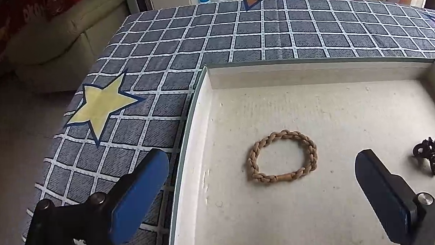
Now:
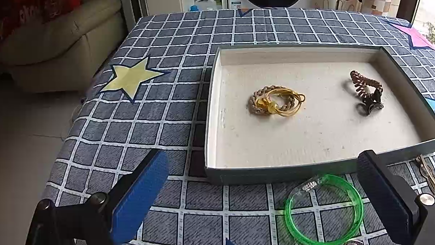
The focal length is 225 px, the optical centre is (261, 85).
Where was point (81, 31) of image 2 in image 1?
[79, 30]
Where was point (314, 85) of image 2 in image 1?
[345, 122]
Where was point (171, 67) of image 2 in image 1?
[147, 90]
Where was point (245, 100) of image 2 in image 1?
[241, 154]
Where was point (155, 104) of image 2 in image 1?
[122, 151]
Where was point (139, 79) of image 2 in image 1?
[109, 108]
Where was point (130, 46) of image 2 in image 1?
[108, 57]
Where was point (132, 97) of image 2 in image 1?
[97, 137]
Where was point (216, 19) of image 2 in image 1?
[215, 15]
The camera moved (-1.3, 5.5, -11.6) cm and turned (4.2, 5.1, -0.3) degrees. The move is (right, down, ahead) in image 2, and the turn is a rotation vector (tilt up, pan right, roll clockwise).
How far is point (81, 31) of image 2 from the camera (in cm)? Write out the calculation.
Same point in image 1: (79, 30)
Lens distortion: too large to triangulate
Depth by eye: about 76.6 cm
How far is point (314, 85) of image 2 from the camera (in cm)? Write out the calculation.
Same point in image 1: (345, 122)
Lens distortion: too large to triangulate
Depth by eye: about 32.5 cm
